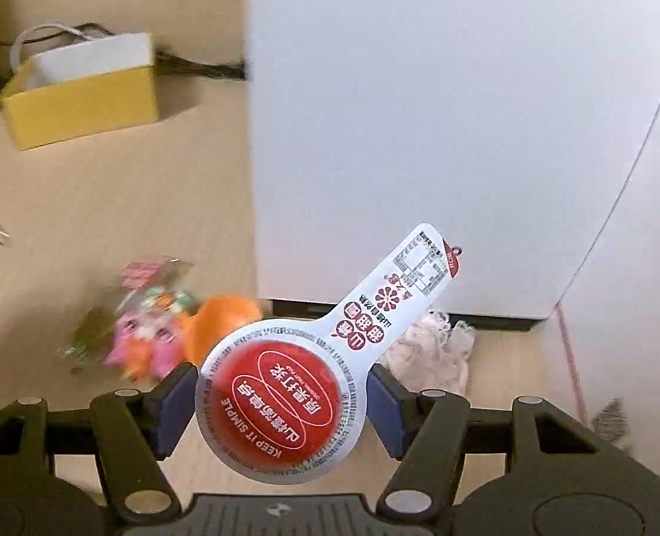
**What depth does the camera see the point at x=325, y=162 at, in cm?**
22.7

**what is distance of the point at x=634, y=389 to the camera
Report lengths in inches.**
7.7

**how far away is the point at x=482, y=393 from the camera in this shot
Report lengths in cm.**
27.6

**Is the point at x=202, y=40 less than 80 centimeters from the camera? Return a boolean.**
true

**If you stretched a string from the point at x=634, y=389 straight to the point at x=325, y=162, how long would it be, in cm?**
21.4

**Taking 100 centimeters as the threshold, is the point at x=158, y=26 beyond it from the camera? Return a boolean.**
false

